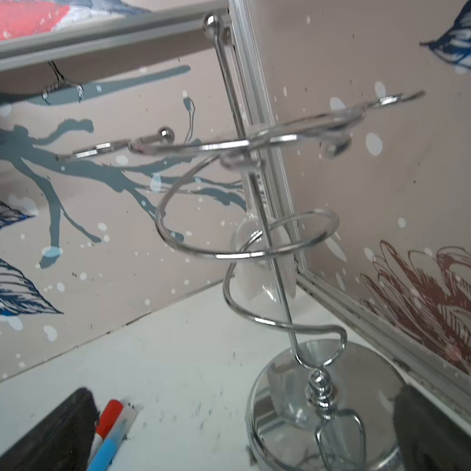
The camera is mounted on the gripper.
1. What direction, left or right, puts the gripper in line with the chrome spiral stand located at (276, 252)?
right
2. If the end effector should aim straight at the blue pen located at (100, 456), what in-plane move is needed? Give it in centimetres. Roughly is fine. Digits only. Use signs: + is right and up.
(-14, -22)
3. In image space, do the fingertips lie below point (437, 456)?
no
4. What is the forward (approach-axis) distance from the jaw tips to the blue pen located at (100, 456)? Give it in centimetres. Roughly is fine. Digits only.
10
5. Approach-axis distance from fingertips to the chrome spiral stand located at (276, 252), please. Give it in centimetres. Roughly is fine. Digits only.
8
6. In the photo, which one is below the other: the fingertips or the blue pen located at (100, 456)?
the blue pen located at (100, 456)
